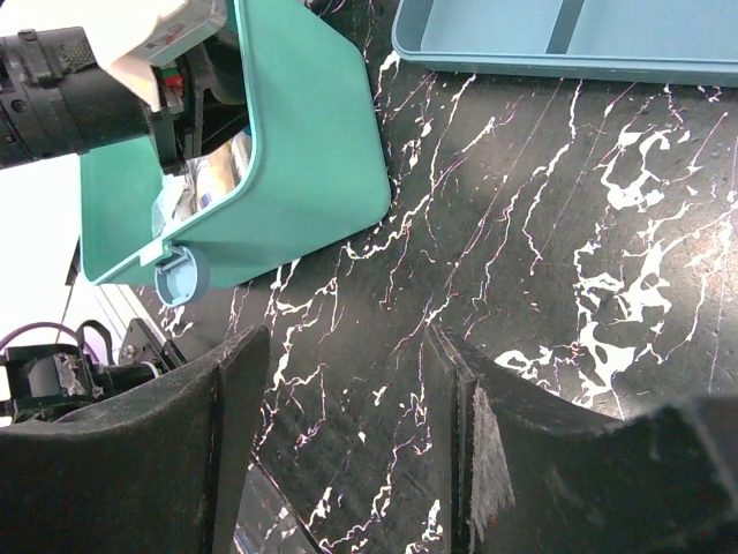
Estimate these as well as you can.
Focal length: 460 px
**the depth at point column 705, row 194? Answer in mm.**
~209 millimetres

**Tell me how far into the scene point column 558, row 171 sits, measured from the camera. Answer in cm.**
~25.1 centimetres

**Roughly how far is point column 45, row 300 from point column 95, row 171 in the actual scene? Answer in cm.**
~42.1 centimetres

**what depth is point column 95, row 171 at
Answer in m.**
~0.367 metres

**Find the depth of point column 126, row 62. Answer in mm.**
~172 millimetres

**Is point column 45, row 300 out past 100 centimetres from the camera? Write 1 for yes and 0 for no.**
0

